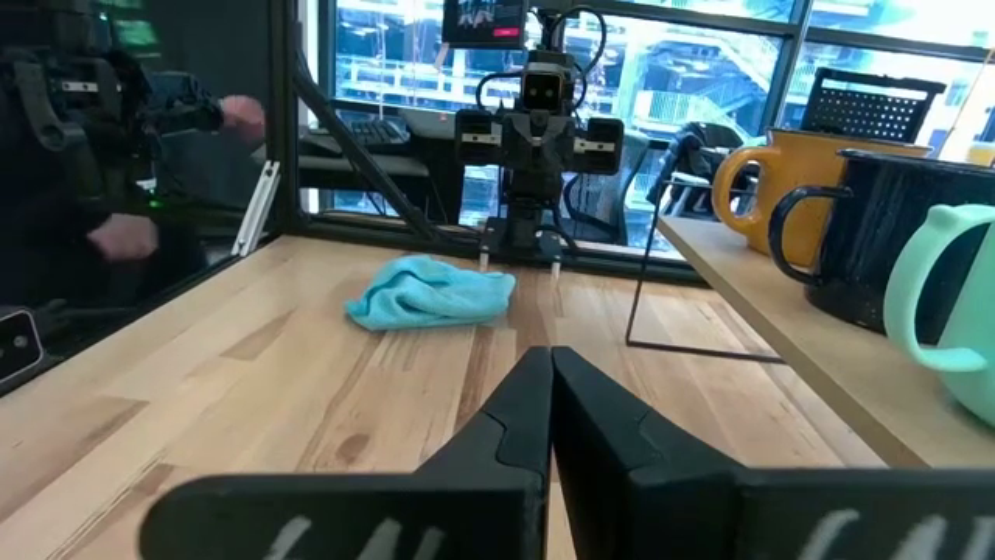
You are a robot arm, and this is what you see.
So if the teal mug located at <961, 357> were to go to where the handle located at <952, 220> is, what's that move in the camera's left/right, up/down and forward/back? Give it in mm. Use signs: + is left and up and forward.
+20, +48, -18

Horizontal direction for moving the soft blue cloth located at <423, 294> to the handle? (left/right)
right

To place the amber mug located at <799, 161> at the soft blue cloth located at <423, 294>, which direction across the image would it travel, left or right?
left

To be centred horizontally in the shot, must the black mug located at <893, 185> move to the right or to the left?
left

What is the depth of the soft blue cloth located at <423, 294> relative to the teal mug located at <961, 357>, as seen from the camera: closer or farther?
farther

which direction in depth does the handle travel to get to the amber mug located at <799, 161>: farther from the camera or closer to it?
farther

With the soft blue cloth located at <423, 294> as the destination, does the black mug located at <893, 185> travel closer to the camera or farther from the camera?
farther

